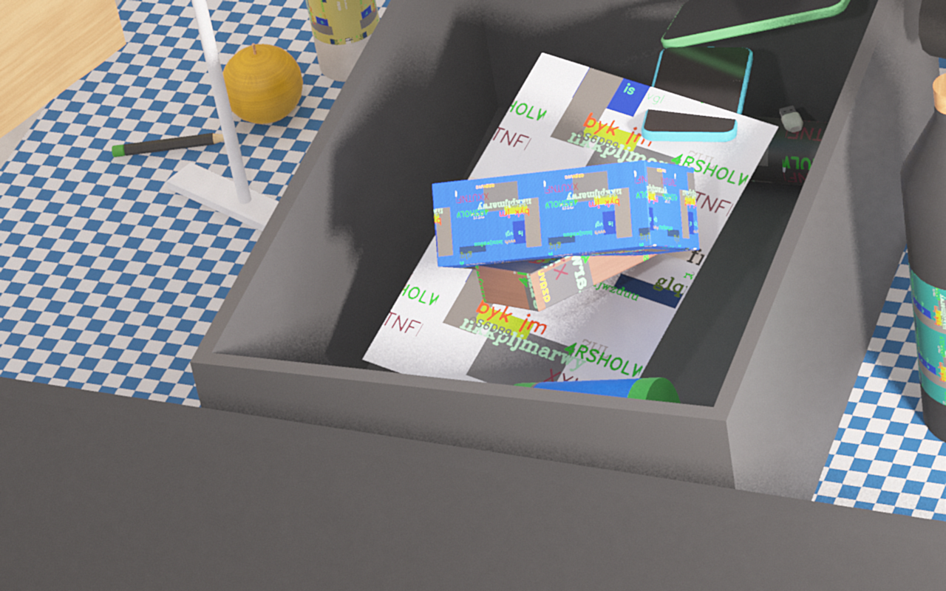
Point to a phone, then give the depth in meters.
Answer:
[703, 85], 3.038 meters

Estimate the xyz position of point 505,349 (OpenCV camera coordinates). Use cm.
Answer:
(2.4, 4.0, 292.7)

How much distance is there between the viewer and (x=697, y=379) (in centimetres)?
302.4

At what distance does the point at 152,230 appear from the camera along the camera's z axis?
10.744ft

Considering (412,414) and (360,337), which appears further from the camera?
(360,337)

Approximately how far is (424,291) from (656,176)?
25.9 centimetres

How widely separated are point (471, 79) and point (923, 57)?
391 millimetres

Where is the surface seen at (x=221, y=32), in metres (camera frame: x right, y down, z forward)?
(-0.226, -0.235, 3.483)

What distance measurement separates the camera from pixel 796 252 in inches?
109.89

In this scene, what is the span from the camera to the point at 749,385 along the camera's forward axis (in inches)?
106.50

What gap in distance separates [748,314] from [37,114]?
1.831 metres

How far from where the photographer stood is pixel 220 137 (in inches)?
131.88

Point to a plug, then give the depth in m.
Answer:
(791,119), 3.160 m

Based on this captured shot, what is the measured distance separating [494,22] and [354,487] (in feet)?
2.362

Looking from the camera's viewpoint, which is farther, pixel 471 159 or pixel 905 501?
pixel 471 159

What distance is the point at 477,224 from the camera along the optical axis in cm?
283.8

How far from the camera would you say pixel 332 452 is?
2.643 m

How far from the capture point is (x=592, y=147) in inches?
118.24
